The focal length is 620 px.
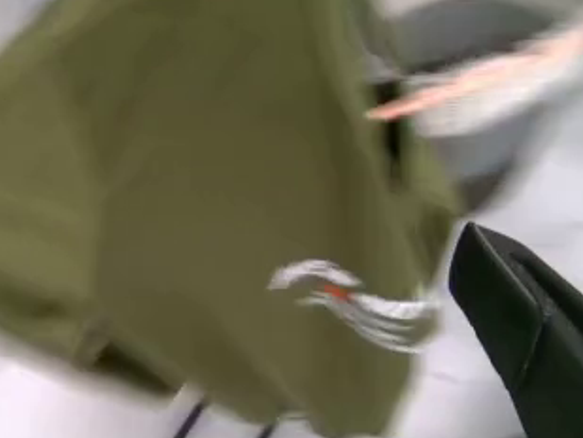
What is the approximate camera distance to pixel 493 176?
4.238ft

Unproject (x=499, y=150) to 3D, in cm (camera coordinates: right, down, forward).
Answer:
(36.8, -12.2, 121.8)

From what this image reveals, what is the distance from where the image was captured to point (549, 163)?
1.467 m

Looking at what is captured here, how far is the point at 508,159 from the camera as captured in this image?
50.12 inches

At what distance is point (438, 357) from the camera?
1.234m

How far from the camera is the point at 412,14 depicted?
131.4 centimetres

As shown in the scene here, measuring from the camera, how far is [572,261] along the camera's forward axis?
1.323 m

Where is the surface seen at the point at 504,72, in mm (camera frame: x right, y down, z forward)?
(320, -223, 1043)

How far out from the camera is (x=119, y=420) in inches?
48.56

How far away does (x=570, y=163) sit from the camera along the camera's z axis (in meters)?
1.460

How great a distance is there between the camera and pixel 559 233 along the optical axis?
4.475 ft

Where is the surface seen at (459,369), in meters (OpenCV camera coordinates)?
(0.310, 0.286, 1.222)
